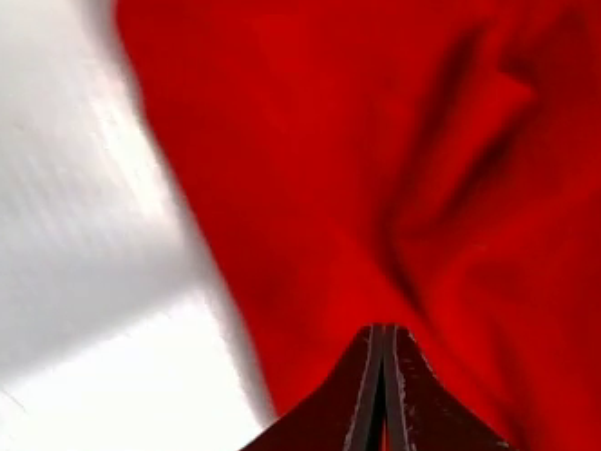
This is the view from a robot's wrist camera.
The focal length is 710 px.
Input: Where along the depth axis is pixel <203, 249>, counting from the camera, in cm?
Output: 16.8 cm.
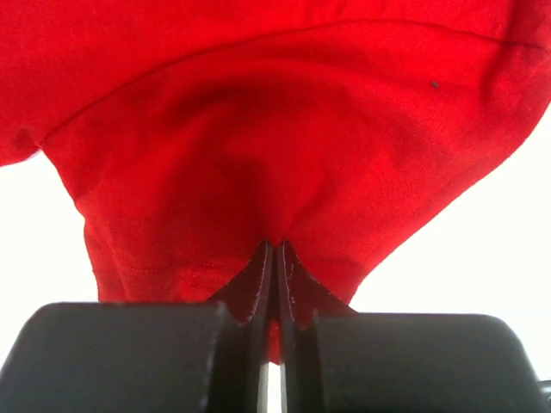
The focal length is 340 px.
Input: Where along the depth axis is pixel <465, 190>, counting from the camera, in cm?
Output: 14.3 cm.
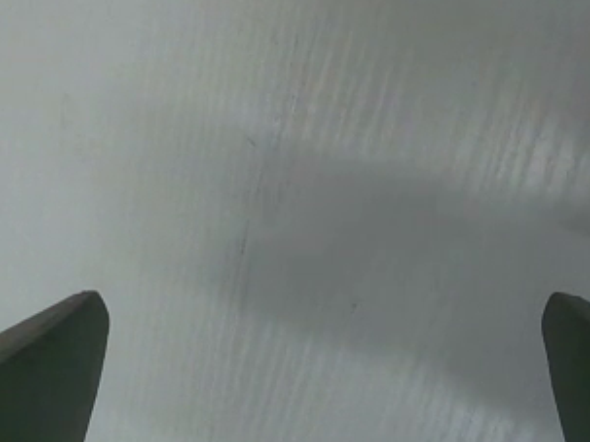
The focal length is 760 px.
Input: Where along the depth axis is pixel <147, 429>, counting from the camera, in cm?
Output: 22.4 cm.
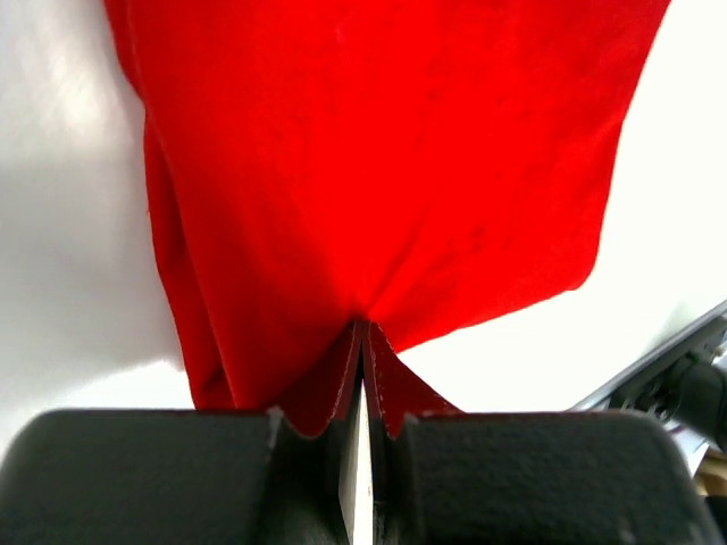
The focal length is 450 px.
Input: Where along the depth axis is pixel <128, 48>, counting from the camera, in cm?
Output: 9.9 cm.
